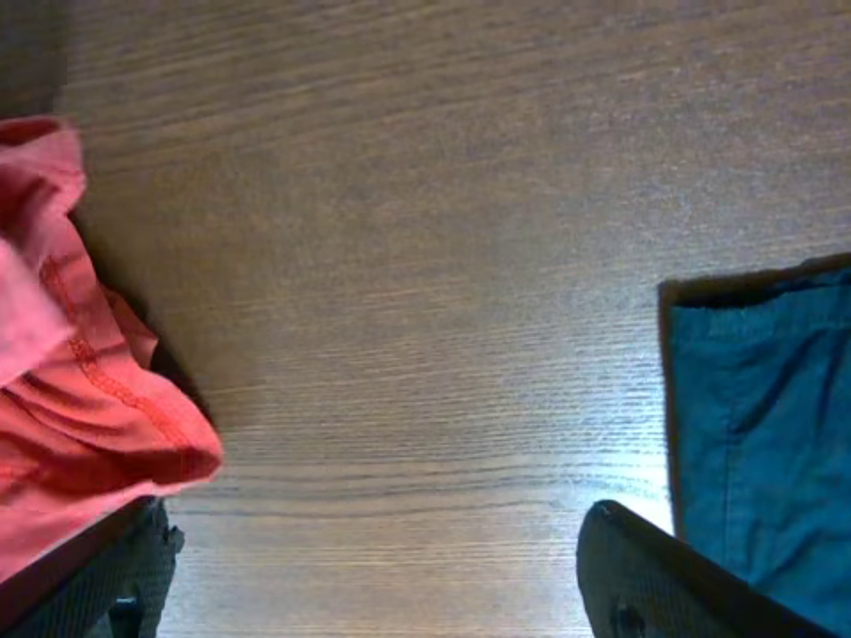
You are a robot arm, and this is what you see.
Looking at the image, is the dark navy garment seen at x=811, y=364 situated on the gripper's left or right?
For the dark navy garment seen at x=811, y=364, it's right.
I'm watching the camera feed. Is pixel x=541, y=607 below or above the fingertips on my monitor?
Pixel x=541, y=607 appears below the fingertips in the photo.
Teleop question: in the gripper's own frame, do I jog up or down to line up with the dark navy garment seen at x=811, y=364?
To aim directly at the dark navy garment seen at x=811, y=364, the end effector must shift, in its own frame, down.
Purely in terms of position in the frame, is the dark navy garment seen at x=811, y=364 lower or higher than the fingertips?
The dark navy garment seen at x=811, y=364 is higher in the frame.
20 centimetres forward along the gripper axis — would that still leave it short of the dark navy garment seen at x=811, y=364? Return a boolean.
False
